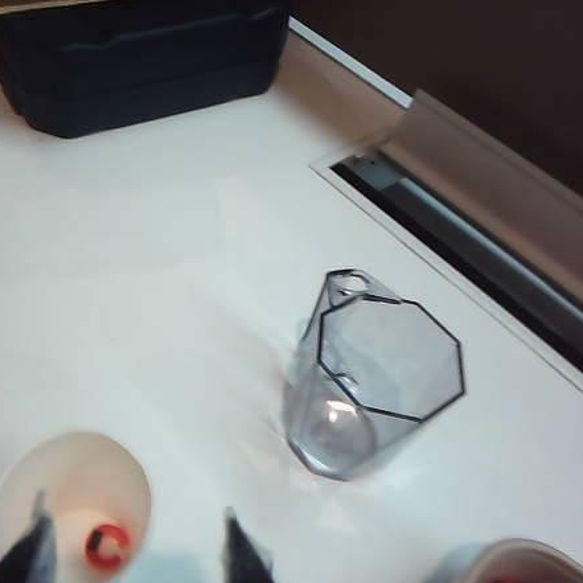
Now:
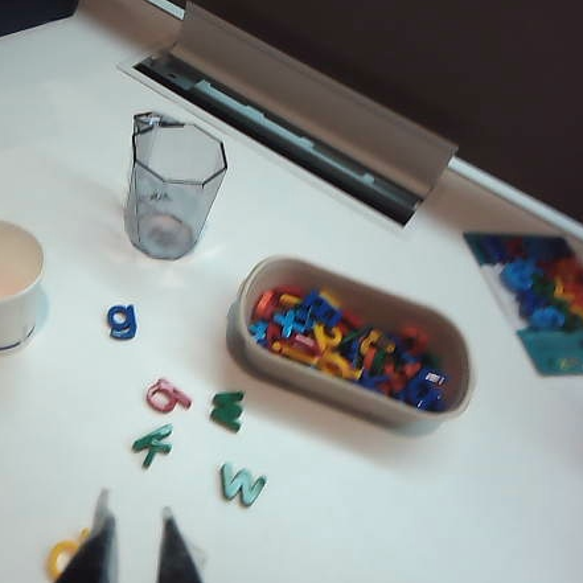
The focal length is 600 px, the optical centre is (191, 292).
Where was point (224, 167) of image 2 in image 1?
[459, 392]
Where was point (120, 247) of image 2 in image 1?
[269, 445]
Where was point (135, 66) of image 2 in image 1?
[332, 167]
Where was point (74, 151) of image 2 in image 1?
[234, 281]
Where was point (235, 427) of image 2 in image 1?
out of view
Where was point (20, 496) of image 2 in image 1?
out of view
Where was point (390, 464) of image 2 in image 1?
out of view
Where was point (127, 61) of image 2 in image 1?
[323, 158]
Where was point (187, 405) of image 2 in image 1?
out of view
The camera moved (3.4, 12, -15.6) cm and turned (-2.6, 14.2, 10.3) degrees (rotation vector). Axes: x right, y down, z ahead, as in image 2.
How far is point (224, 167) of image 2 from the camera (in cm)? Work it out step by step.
In image 1: (459, 392)
Lens distortion: small
With the camera's turn undone = (459, 392) rotated by (2.6, -14.2, -10.3) degrees = (305, 325)
Parallax in y = 325 - 167 = 158 px
Pixels from centre = 325 - 292 = 33 px
Depth = (focal length × move down - pixels from centre × move ahead) / parallax = (600 × 12 - 33 × (-15.6)) / 158 = (7200 - (-514.8)) / 158 = 7714.8 / 158 = 48.8 cm
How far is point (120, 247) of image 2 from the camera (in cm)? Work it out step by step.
In image 1: (269, 445)
Lens distortion: small
With the camera's turn undone = (269, 445) rotated by (2.6, -14.2, -10.3) degrees = (144, 413)
Parallax in y = 413 - 247 = 166 px
Pixels from centre = 413 - 292 = 121 px
Depth = (focal length × move down - pixels from centre × move ahead) / parallax = (600 × 12 - 121 × (-15.6)) / 166 = (7200 - (-1887.6)) / 166 = 9087.6 / 166 = 54.7 cm
